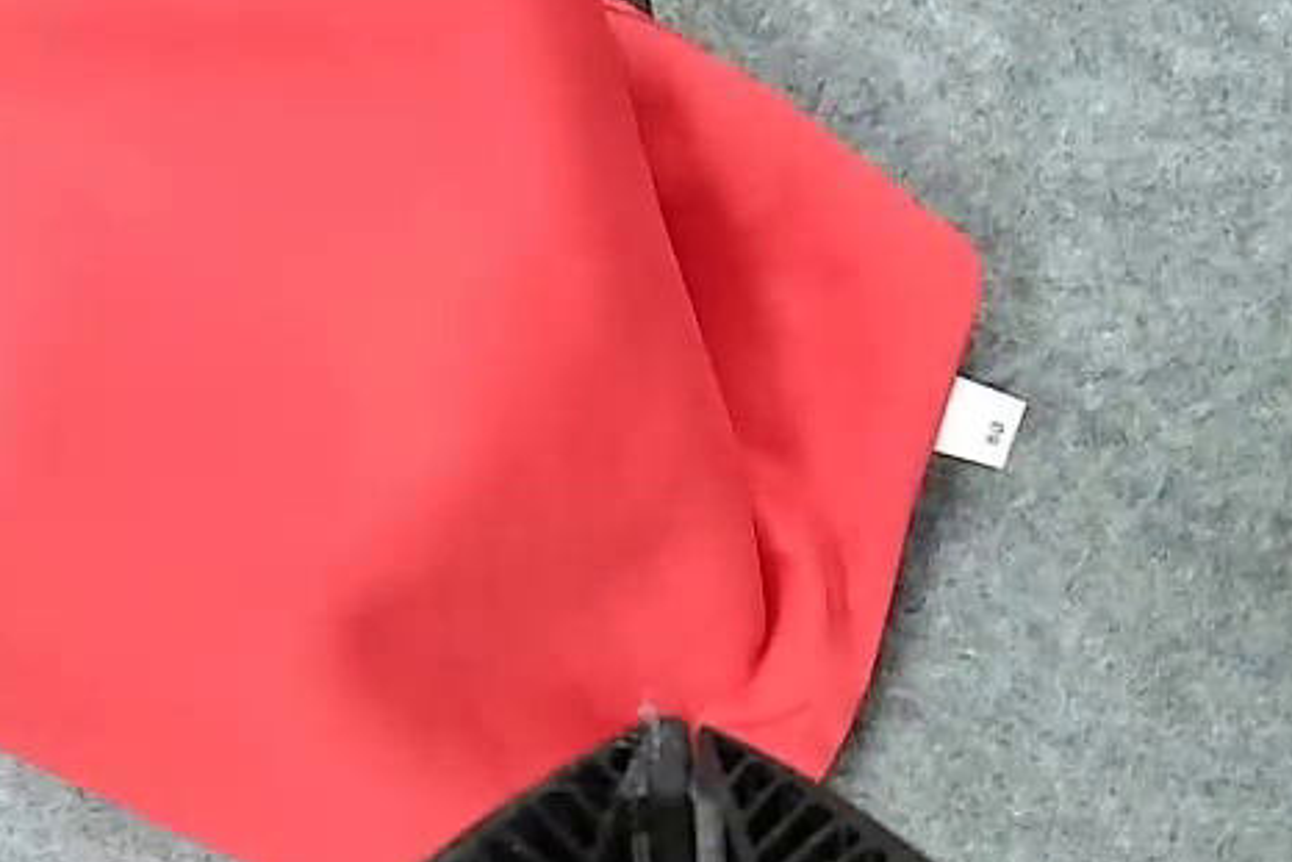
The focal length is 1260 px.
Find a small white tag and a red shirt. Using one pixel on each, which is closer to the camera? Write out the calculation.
Small white tag: pixel (985, 417), depth ≈ 24.7 cm
Red shirt: pixel (303, 372), depth ≈ 18.6 cm
Compare the depths: 18.6 < 24.7
Closer to the camera: red shirt
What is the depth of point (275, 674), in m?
0.191
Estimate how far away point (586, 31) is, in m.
0.196
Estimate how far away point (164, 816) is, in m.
0.205
